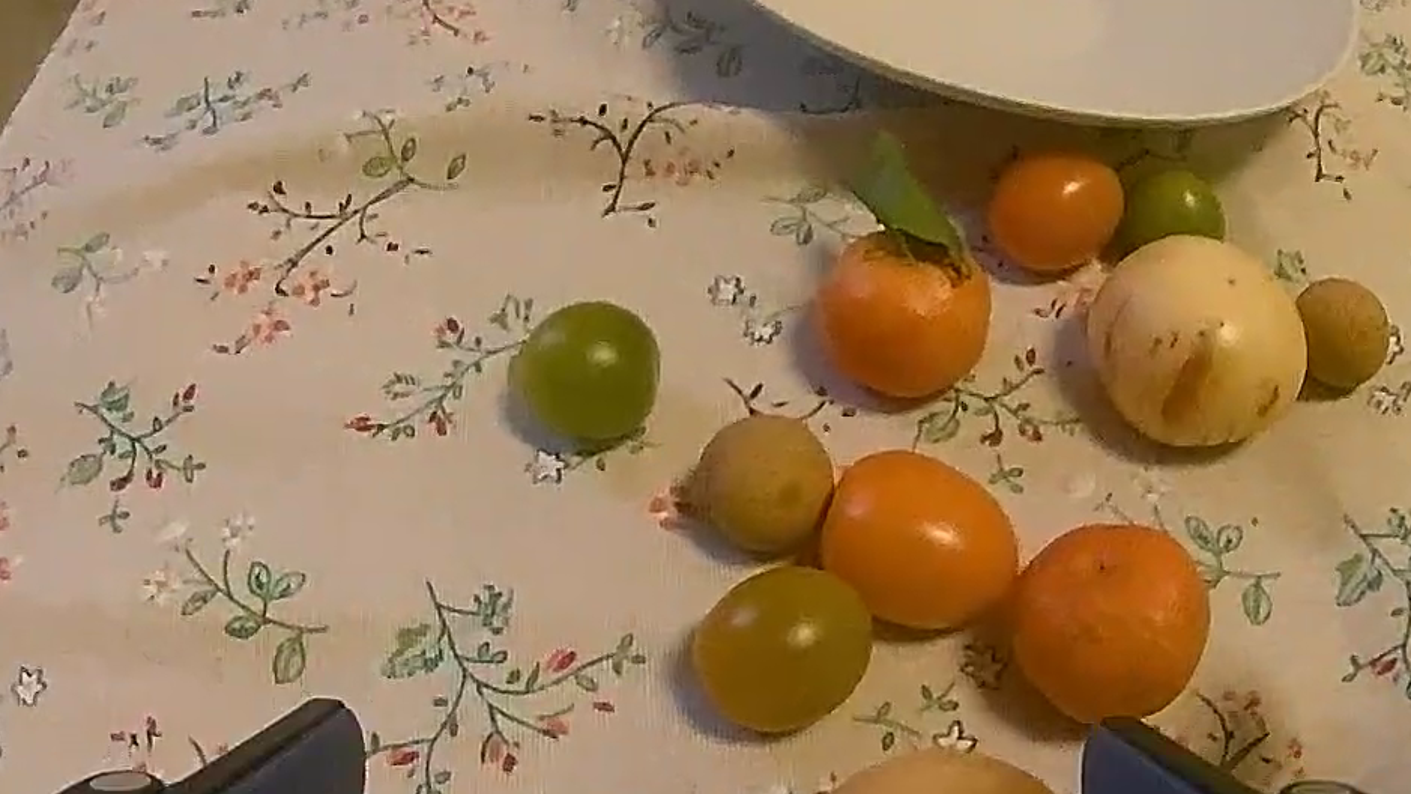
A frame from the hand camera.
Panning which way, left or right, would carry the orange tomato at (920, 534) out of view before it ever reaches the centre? left
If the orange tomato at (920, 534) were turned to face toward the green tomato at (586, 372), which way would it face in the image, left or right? left
